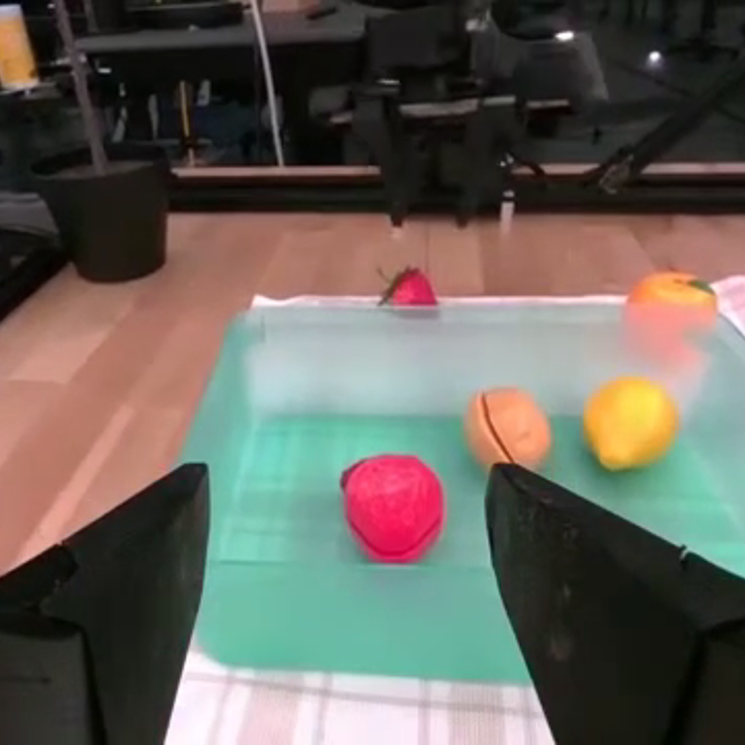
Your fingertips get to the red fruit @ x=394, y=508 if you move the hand 3.2 cm right, 8.9 cm down and 14.5 cm forward.
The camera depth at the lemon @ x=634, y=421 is 31.9 cm.
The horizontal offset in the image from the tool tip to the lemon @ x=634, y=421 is 15.3 cm right.
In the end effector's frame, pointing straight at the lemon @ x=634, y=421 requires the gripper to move down.
